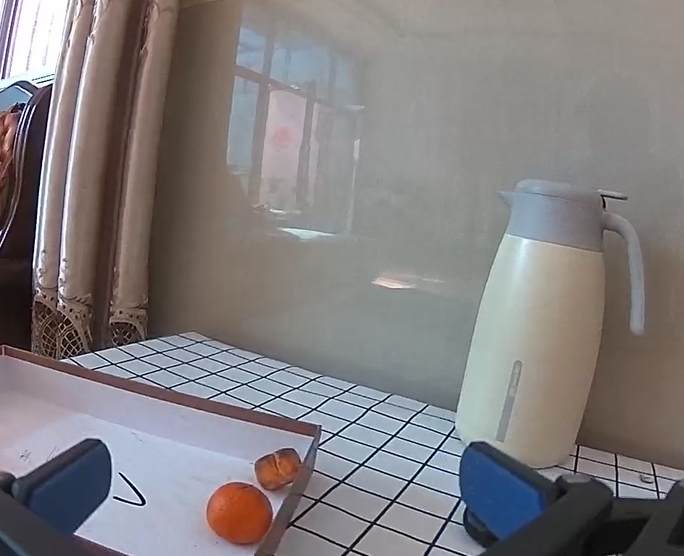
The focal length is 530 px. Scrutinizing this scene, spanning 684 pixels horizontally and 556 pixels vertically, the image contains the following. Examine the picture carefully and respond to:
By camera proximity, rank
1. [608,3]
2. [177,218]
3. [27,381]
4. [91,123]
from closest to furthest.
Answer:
1. [27,381]
2. [608,3]
3. [91,123]
4. [177,218]

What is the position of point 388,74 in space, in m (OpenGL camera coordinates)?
(0.064, 0.265, -0.671)

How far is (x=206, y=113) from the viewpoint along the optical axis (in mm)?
803

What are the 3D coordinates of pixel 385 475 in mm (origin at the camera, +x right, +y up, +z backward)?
(40, -169, -444)

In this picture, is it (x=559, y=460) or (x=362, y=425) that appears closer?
(x=559, y=460)

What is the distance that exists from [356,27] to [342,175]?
209mm

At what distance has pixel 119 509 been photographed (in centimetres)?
32.3

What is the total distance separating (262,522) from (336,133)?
0.526m

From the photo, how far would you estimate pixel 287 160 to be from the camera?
0.741 meters

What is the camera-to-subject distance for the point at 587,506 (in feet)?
0.255

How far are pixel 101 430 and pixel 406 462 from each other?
0.909 feet

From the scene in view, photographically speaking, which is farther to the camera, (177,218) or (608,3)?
(177,218)

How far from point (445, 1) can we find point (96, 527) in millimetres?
683

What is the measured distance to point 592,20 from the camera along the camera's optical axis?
1.801 feet

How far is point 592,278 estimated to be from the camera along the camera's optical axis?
47.0 centimetres

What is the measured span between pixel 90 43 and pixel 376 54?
431mm

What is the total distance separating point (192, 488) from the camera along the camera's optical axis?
1.207 feet

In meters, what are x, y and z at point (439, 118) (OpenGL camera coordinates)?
(0.122, 0.197, -0.644)

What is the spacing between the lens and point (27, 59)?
1.296m

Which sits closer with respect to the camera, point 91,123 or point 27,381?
point 27,381

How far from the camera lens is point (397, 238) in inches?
26.61

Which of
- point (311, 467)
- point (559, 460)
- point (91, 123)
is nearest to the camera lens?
point (311, 467)

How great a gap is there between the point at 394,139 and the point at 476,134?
106mm
